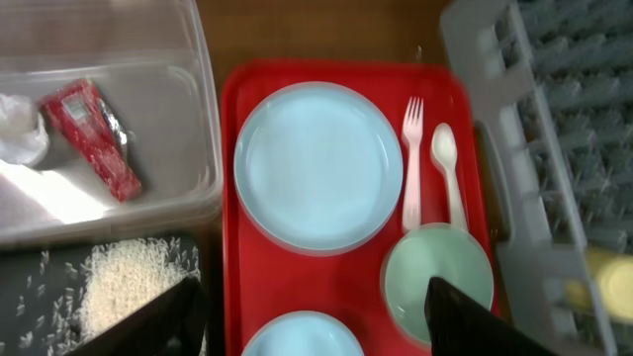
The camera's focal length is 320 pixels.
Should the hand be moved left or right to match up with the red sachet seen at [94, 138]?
left
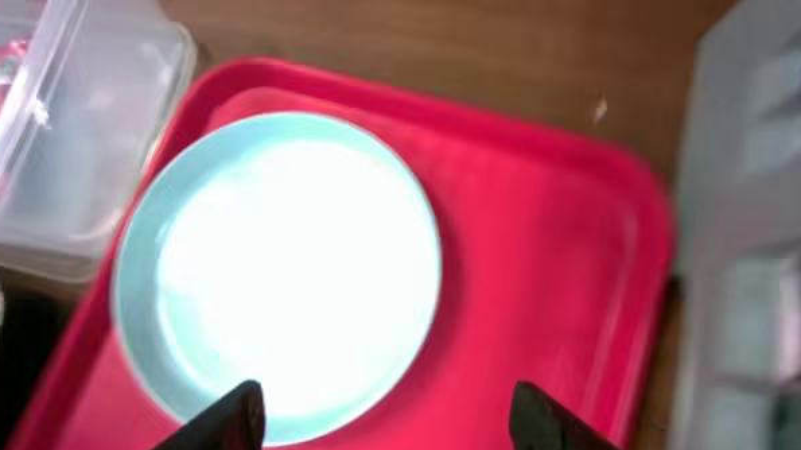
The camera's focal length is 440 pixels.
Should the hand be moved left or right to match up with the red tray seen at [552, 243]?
right
